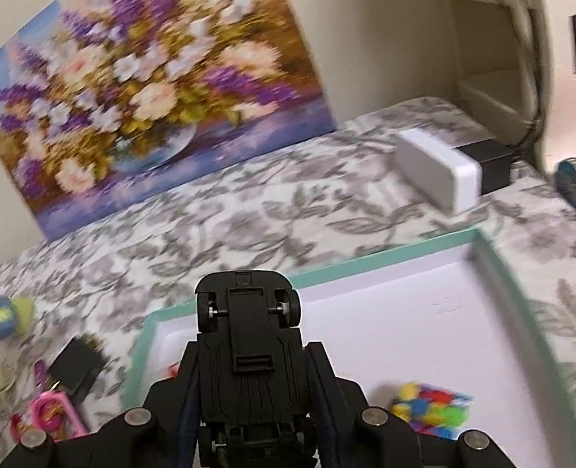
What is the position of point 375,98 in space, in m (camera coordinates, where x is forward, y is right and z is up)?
(0.554, 0.154, 0.234)

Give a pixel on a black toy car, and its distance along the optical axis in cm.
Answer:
[250,383], 9.4 cm

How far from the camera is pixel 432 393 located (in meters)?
0.163

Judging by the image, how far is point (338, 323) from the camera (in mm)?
257

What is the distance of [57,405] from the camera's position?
241mm

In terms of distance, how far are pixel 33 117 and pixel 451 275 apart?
25.95 inches

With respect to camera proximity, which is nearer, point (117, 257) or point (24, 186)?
point (117, 257)

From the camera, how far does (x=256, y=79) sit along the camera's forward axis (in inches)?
18.59

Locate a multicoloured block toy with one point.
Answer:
(431,408)

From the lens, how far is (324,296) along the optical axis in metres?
0.279

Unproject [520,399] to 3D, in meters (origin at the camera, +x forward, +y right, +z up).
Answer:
(0.164, 0.150, -0.098)

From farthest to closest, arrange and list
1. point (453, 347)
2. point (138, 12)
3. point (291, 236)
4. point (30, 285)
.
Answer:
point (30, 285) → point (138, 12) → point (291, 236) → point (453, 347)

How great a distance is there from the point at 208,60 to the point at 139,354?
0.407m

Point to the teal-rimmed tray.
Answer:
[553, 354]

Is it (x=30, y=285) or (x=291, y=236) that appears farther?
(x=30, y=285)

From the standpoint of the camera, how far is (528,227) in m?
0.266

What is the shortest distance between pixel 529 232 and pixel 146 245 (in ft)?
1.439

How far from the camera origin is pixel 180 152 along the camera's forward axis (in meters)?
0.522

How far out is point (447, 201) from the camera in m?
0.306

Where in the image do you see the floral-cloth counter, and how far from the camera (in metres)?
[253,224], 0.394 metres

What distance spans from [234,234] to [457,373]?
0.913 feet
